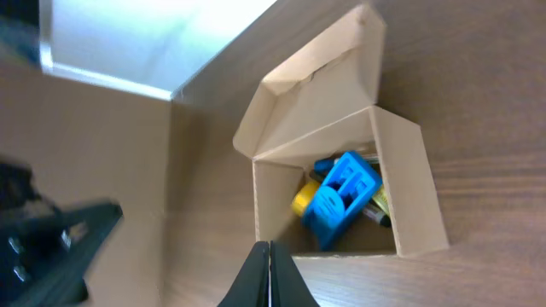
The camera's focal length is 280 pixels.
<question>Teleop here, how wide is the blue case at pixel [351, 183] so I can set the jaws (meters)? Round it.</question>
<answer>0.05 m</answer>
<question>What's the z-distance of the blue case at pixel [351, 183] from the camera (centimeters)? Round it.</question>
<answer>32 cm</answer>
